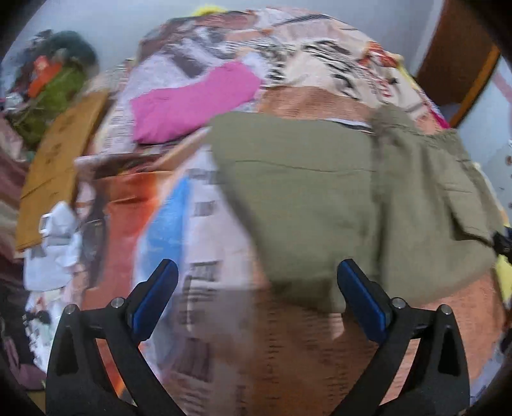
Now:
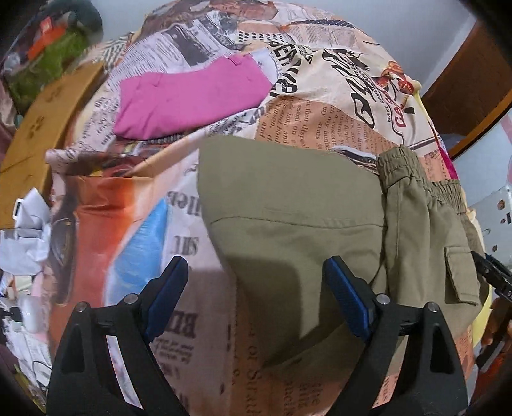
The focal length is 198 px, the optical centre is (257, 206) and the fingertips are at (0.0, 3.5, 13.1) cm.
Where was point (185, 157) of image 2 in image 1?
[198, 149]
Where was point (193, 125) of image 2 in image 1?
[201, 124]
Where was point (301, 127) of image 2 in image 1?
[293, 109]
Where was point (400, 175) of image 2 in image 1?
[386, 127]
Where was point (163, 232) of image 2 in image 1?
[184, 201]
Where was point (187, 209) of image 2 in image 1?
[203, 180]
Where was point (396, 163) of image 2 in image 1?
[381, 118]
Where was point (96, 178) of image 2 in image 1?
[122, 176]
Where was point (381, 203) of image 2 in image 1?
[371, 152]
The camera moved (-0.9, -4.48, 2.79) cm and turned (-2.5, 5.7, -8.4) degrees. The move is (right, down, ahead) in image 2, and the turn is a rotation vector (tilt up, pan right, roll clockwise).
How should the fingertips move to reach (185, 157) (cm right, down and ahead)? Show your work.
Match in image 1: (198, 149)
Lens distortion: small
Corrected for the turn = (198, 149) rotated by (2.5, -5.7, 8.4) degrees = (185, 127)
Shift in y = 127 − 157 = -30 px
Pixels from centre = 127 − 206 = -79 px
Depth = (focal length × move down − pixels from centre × move ahead) ÷ shift = (198 × (-4.48) − (-79) × 2.79) ÷ (-30) = (-887.04 − (-220.41)) ÷ (-30) = -666.63 ÷ (-30) = 22.2 cm
Right of the camera ≈ -8.6 cm
Down from the camera ≈ -5.9 cm
From the fingertips = (right, down, depth) − fingertips = (-8.6, -5.9, 22.2) − (0.0, 3.5, 13.1) = (-8.6, -9.4, 9.1) cm
Would the fingertips close on that exact spot? no
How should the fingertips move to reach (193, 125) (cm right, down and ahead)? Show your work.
Match in image 1: (201, 124)
Lens distortion: too large to triangulate
Depth by eye ≈ 24.0 cm
Right of the camera ≈ -8.5 cm
Down from the camera ≈ -10.8 cm
From the fingertips = (right, down, depth) − fingertips = (-8.5, -10.8, 24.0) − (0.0, 3.5, 13.1) = (-8.5, -14.3, 10.9) cm
Would the fingertips close on that exact spot? no
